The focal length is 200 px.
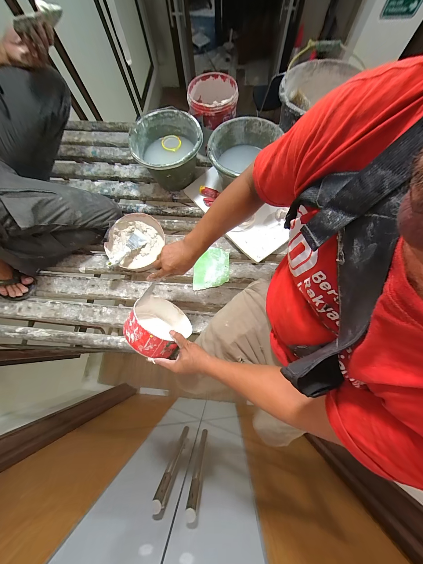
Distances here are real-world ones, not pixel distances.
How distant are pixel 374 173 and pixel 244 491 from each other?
1.158m

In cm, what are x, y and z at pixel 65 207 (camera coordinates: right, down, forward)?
(-43.3, -22.1, 58.3)

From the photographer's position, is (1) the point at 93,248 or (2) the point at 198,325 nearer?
(2) the point at 198,325

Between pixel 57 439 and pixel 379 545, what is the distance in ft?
4.500

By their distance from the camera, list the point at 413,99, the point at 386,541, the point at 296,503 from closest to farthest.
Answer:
the point at 413,99, the point at 386,541, the point at 296,503

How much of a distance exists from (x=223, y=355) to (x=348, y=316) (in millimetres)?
332

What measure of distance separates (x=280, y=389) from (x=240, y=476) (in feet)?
2.931

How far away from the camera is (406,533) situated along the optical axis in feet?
2.012

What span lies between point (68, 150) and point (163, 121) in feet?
1.484

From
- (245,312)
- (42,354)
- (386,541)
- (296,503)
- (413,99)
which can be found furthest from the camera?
(42,354)

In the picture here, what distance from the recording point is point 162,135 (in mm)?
724

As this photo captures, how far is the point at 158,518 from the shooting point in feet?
2.138

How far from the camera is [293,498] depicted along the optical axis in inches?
31.16

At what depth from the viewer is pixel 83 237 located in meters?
0.659

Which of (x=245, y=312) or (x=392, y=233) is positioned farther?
(x=245, y=312)

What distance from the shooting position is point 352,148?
7.90 inches

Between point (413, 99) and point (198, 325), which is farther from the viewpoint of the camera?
point (198, 325)

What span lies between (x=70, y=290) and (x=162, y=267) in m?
0.429

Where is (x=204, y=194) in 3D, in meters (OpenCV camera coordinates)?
(-0.026, -0.332, 0.743)

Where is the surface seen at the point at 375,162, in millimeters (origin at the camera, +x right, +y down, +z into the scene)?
(150, -109, 179)

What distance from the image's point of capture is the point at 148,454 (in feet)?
3.304

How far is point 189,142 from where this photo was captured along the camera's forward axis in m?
0.715

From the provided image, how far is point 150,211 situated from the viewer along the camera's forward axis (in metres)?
0.764
